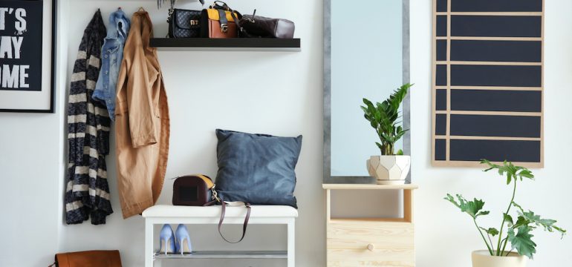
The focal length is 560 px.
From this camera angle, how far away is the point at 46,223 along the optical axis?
3.08m

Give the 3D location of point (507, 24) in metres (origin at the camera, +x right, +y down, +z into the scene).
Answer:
(1.28, -0.63, 3.21)

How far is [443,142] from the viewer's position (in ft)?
10.5

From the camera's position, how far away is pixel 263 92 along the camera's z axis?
3217mm

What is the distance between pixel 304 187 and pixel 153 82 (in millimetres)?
1038

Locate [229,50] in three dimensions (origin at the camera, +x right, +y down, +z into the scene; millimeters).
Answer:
(-323, -471, 3162)

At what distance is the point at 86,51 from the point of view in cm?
314

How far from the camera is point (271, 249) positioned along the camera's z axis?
3164 millimetres

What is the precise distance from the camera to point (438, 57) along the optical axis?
321 cm

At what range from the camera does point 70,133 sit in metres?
3.09

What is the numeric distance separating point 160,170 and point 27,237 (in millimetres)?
812

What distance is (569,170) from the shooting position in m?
3.21

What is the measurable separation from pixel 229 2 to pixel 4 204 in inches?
66.9

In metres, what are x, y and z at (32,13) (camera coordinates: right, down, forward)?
(-1.43, -0.67, 3.12)

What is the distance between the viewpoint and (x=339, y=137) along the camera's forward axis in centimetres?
317

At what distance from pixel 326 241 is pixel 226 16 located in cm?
132

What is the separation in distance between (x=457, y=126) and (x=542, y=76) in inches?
22.5

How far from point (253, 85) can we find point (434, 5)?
1.15 metres
